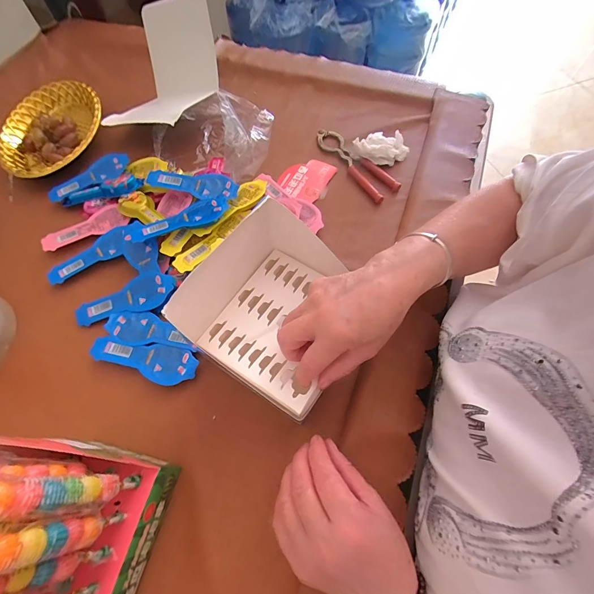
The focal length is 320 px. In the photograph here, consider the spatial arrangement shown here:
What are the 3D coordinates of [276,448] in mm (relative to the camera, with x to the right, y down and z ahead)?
(-20, 155, 327)

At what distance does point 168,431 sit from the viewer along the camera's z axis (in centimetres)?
34.1

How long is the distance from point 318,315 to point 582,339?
18.0 cm

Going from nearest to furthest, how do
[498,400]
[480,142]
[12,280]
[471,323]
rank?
[498,400] < [471,323] < [12,280] < [480,142]

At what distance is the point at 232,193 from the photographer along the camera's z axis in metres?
0.43

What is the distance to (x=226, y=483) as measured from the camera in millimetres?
315

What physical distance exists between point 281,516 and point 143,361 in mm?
218

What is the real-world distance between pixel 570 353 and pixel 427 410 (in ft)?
0.48

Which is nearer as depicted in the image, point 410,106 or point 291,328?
point 291,328

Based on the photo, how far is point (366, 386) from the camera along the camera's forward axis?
344 mm

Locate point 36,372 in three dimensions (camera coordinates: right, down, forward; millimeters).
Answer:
(-304, 88, 375)

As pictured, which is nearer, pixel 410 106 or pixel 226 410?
pixel 226 410

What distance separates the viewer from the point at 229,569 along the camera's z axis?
0.921ft

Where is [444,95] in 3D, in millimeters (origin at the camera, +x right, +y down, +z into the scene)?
(246, -337, 537)

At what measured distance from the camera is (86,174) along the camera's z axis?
0.48 metres

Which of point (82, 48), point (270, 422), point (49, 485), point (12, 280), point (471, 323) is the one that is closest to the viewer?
point (49, 485)

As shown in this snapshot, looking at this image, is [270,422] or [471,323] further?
[270,422]

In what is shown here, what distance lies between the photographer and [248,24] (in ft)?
4.59

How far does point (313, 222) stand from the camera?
43.9 cm

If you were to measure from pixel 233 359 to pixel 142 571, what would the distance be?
0.19 m

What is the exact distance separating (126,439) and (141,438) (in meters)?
0.02

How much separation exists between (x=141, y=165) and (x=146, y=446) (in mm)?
397

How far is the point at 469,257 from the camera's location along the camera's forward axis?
1.073ft
